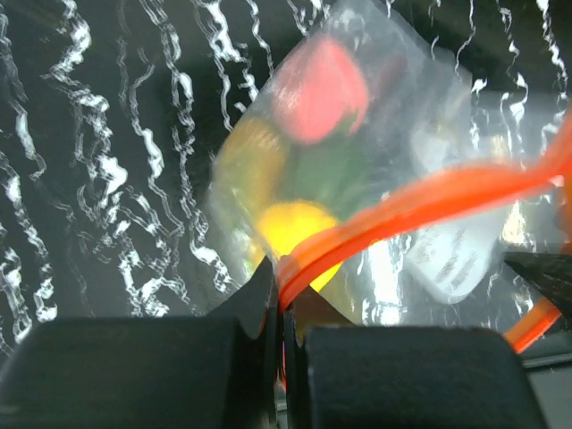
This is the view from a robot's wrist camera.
- i need the depth for the zip-top bag at (393, 54)
Give it in inches.
- The zip-top bag at (393, 54) has a depth from the camera of 14 inches.
- Give the depth of pixel (36, 258) relative to the camera. Give it in inches.
- Pixel (36, 258) sits 16 inches from the camera.
- I'm checking: pixel (538, 249) further than 6.6 inches from the camera? Return a boolean.
- True
- Please report the distance between the lens and pixel (505, 90). Give it in inches.
- The camera depth at pixel (505, 90) is 14 inches.
- Depth-wise, which is further back, pixel (14, 279) or pixel (257, 110)?
- Of pixel (14, 279) and pixel (257, 110), the camera is farther from pixel (14, 279).
- pixel (511, 142) further than 20 inches from cam
Return a boolean.
- False
- camera to pixel (385, 256) distance pls
Give it in inches.
- Along the camera's viewing axis, pixel (385, 256) is 15 inches out.
